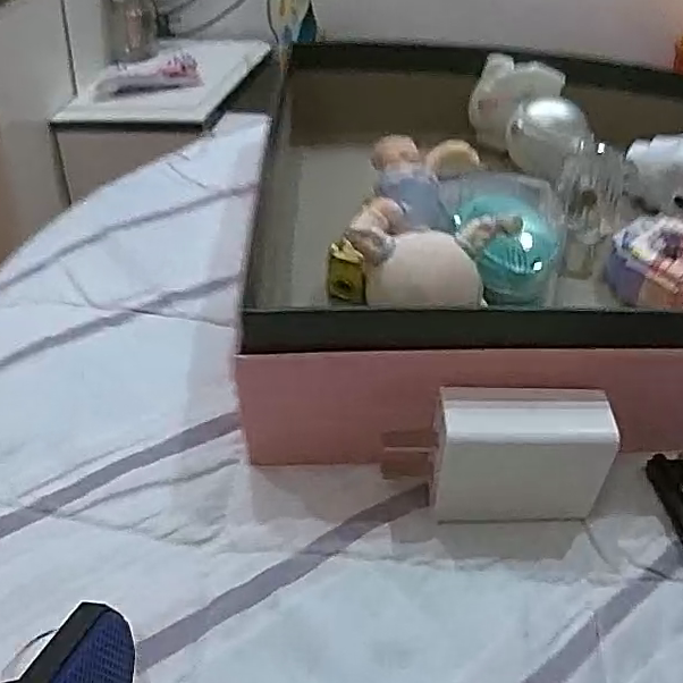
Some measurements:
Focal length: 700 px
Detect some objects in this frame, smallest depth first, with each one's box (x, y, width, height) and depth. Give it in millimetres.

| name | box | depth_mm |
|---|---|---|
| white rectangular box | [431, 388, 188, 133] | 186 |
| teal round container | [456, 192, 104, 115] | 247 |
| silver ball | [505, 96, 88, 86] | 313 |
| white bear figurine | [469, 53, 97, 100] | 324 |

